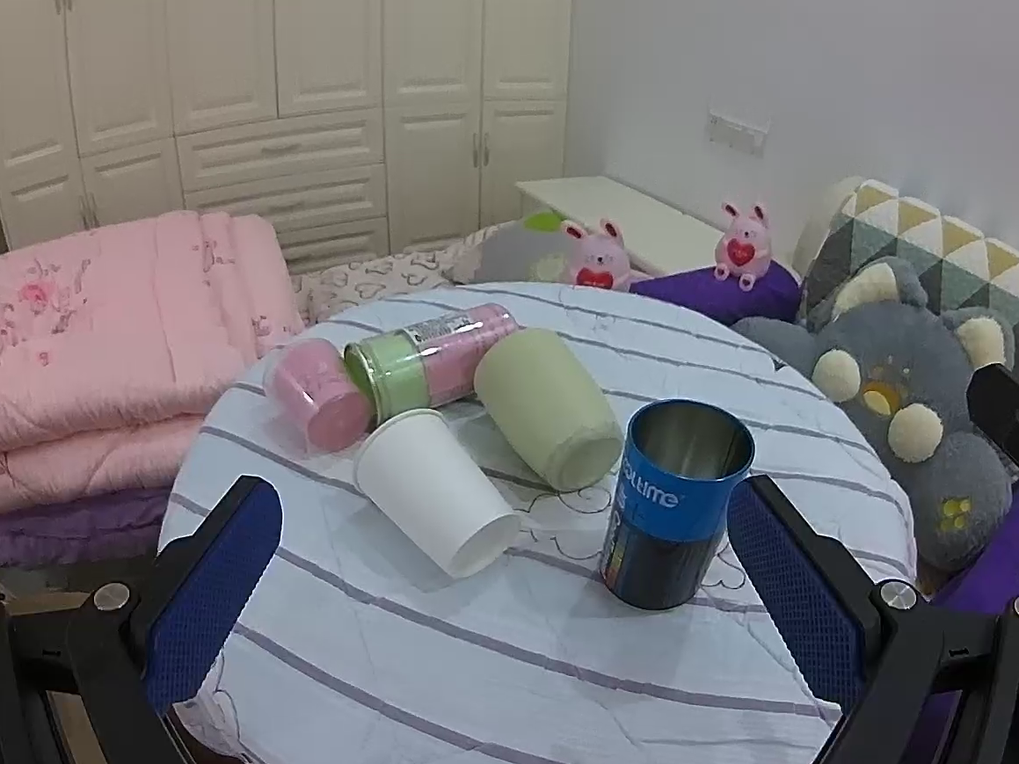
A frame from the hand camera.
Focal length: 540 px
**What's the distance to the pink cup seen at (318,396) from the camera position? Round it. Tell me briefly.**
Estimated at 36 cm.

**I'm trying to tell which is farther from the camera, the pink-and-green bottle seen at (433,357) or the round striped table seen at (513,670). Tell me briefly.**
I'd go with the pink-and-green bottle.

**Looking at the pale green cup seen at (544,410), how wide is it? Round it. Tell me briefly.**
Close to 7 cm.

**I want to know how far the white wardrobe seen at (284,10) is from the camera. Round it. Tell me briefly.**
The camera is 155 cm from the white wardrobe seen at (284,10).

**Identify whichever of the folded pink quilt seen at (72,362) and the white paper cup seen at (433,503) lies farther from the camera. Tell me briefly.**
The folded pink quilt.

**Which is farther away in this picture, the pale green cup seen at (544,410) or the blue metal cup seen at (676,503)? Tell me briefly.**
The pale green cup is further.

